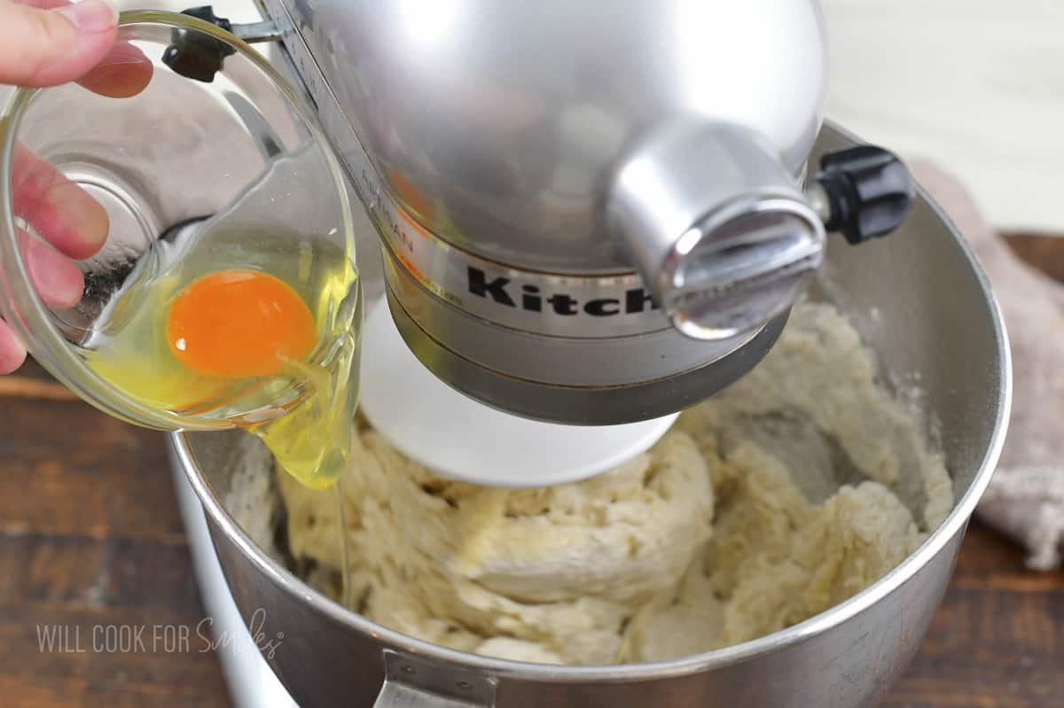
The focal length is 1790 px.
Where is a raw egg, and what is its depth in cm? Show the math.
Position in the image: (238, 324)
Edges: (166, 323), (315, 328)
Apparent span = sqrt((315 - 166)**2 + (328 - 323)**2) = 149 px
Actual span ~ 3.9 cm
Depth = focal length * actual span / apparent span = 1790 * 3.9 / 149 = 46.9 cm
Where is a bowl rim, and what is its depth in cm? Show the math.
Position in the image: (679, 664)
Edges: (289, 594), (991, 472)
Apparent span = sqrt((991 - 289)**2 + (594 - 472)**2) = 713 px
Actual span ~ 17.6 cm
Depth = focal length * actual span / apparent span = 1790 * 17.6 / 713 = 44.2 cm
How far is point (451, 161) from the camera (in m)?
0.393
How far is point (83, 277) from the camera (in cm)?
47.3
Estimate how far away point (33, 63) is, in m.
0.419
